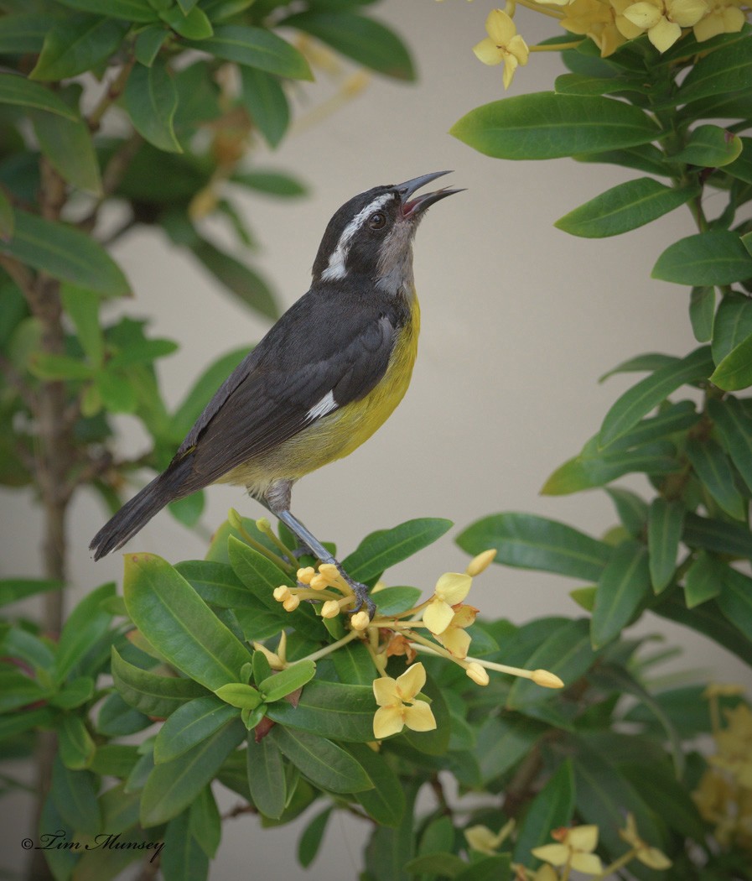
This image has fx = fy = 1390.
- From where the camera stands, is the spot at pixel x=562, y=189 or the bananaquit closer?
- Out of the spot at pixel x=562, y=189 and the bananaquit, closest to the camera is the bananaquit.
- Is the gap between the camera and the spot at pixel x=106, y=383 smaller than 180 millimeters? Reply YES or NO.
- NO
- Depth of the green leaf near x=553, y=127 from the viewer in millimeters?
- The distance from the camera to the green leaf near x=553, y=127 is 296 millimeters.
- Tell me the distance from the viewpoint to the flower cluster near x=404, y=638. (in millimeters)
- The camera's distance to the flower cluster near x=404, y=638 comes out to 285 millimeters.
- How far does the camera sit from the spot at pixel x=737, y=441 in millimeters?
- The distance between the lens and the spot at pixel x=737, y=441 is 303 millimeters.
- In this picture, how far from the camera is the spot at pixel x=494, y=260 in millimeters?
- Looking through the camera, the spot at pixel x=494, y=260 is about 345 millimeters away.
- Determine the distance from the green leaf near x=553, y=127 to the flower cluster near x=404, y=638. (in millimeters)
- distance from the green leaf near x=553, y=127 to the flower cluster near x=404, y=638 is roughly 112 millimeters
